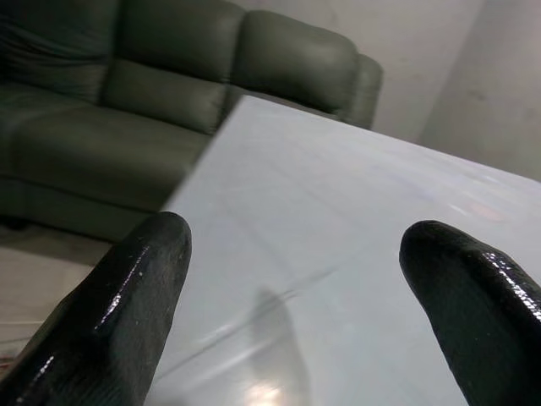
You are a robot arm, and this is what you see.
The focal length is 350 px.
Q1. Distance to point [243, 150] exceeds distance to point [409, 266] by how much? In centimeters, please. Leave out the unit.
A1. 32.5

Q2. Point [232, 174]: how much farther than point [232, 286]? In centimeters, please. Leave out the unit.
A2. 14.9

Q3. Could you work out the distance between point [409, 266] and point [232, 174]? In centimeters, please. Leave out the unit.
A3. 25.9

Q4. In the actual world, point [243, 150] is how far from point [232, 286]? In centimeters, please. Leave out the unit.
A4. 25.6

